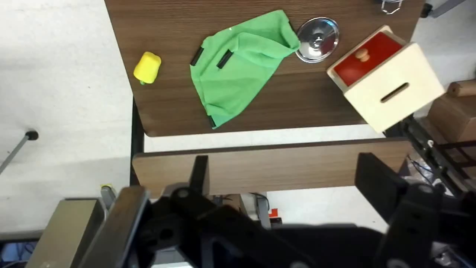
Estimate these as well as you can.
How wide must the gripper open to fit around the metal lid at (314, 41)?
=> 0.083 m
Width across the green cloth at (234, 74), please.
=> 0.153 m
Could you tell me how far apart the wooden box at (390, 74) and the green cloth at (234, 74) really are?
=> 0.302 m
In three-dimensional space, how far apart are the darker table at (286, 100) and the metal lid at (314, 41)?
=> 0.149 m
